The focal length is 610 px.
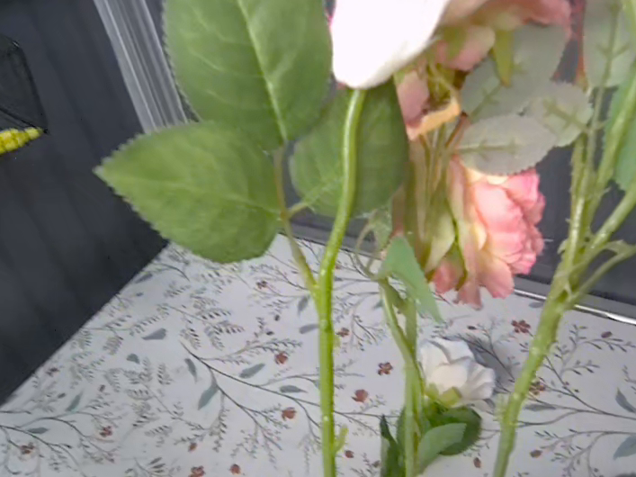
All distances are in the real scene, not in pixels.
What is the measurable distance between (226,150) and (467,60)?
0.286 ft

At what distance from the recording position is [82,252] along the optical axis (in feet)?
2.707

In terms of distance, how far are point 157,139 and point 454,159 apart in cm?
10.4

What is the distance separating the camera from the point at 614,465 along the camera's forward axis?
19.45 inches

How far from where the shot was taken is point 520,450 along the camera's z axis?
1.707 feet

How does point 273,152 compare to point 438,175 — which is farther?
point 438,175

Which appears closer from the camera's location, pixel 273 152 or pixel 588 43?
pixel 273 152

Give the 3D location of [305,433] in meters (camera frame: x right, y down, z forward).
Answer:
(-0.014, 0.180, 0.579)

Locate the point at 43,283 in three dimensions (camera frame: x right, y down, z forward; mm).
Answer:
(-361, 58, 783)

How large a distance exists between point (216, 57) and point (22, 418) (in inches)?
25.35

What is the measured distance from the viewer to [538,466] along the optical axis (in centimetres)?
50.5

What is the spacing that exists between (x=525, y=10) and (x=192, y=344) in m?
0.583

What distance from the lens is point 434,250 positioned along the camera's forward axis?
0.224 metres

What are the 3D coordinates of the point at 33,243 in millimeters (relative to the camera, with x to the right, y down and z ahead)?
(-362, 9, 762)

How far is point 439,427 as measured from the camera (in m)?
0.505

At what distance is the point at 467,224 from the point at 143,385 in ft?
1.787

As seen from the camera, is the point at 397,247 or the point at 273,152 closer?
the point at 273,152

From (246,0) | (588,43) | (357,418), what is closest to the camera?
(246,0)

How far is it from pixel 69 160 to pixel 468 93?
0.687m

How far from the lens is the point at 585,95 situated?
7.84 inches

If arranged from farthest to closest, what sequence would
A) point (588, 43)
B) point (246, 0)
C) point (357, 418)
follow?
1. point (357, 418)
2. point (588, 43)
3. point (246, 0)

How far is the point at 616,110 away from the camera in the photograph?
188 millimetres

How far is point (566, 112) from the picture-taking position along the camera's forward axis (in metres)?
0.202
